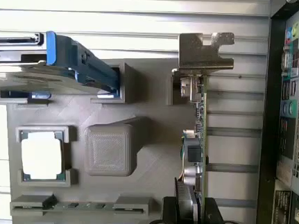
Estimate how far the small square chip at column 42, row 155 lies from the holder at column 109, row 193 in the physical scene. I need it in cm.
roughly 8.2 cm
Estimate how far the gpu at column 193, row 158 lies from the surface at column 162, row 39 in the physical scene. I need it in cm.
roughly 18.4 cm
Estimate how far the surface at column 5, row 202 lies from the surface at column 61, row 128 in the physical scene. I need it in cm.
roughly 11.7 cm
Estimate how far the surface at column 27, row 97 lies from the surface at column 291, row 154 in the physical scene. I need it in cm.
roughly 26.7 cm
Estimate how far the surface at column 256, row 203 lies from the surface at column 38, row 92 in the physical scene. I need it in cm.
roughly 26.5 cm
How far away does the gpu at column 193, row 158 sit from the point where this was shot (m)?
roughly 0.146 m
